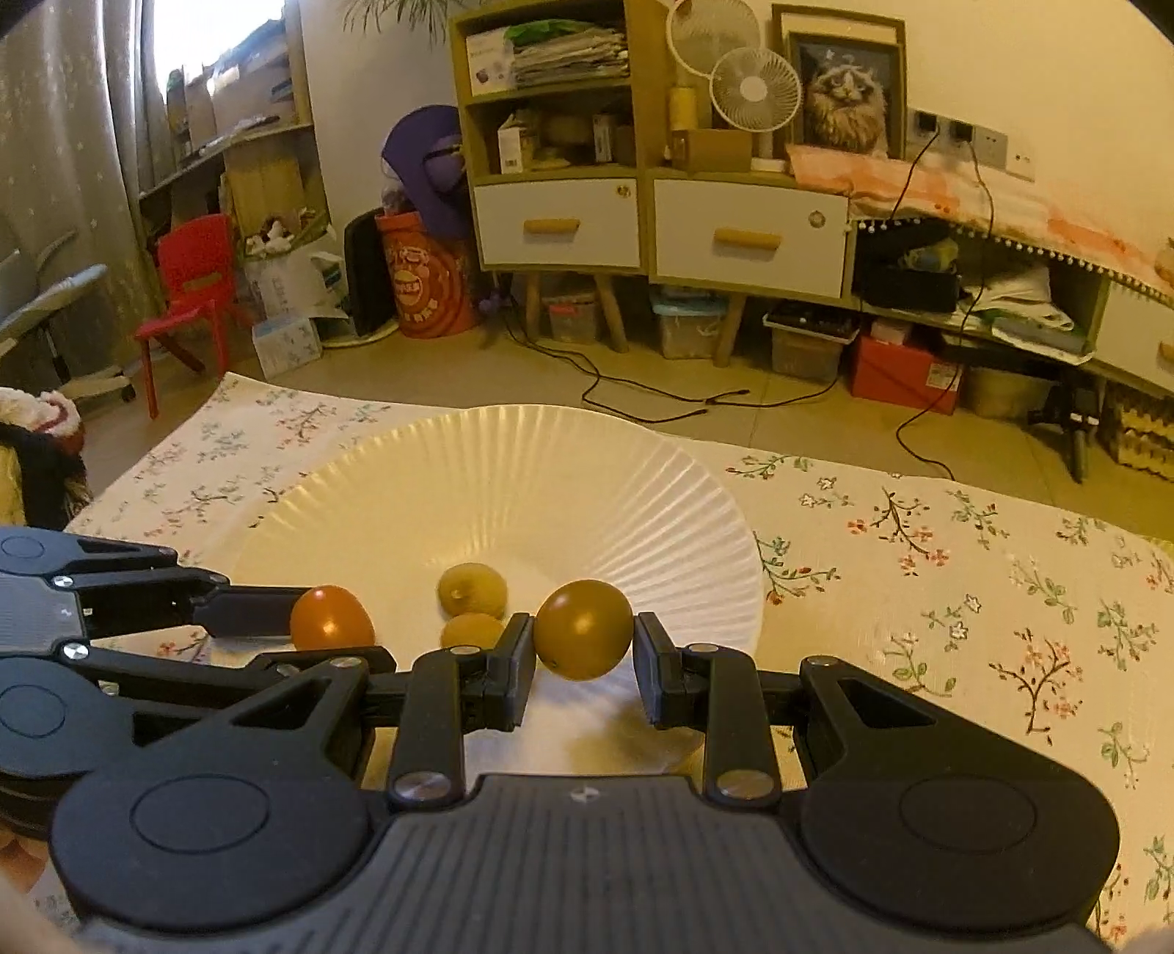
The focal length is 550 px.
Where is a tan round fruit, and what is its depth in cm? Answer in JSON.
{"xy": [585, 621], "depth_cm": 13.7}
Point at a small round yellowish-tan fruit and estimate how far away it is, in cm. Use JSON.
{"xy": [475, 627], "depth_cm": 17.5}
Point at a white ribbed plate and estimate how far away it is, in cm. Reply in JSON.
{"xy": [536, 492], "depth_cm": 25.7}
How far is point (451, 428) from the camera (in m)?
0.268
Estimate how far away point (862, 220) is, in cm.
77.3
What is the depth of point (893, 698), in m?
0.071
